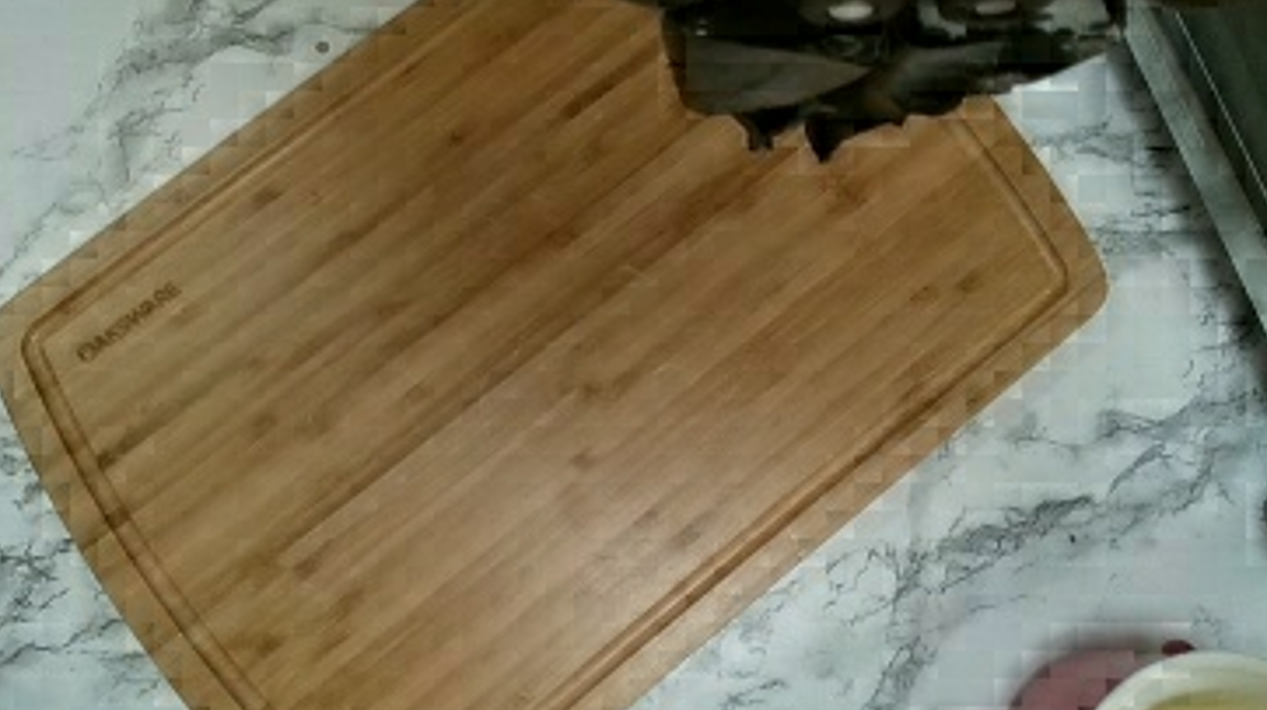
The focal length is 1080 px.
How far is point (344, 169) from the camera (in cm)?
47.0
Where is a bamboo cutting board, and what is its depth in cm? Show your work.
Position in the image: (547, 379)
Opposite edges: (336, 64), (743, 607)
Size in the image = √((743 − 336)² + (607 − 64)²) = 679 px
Real size ≈ 29.2 cm
Distance from the camera = focal length × real size / size in the image = 1080 × 29.2 / 679 = 46.4 cm
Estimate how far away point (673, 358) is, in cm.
45.4
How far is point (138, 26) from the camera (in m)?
0.499
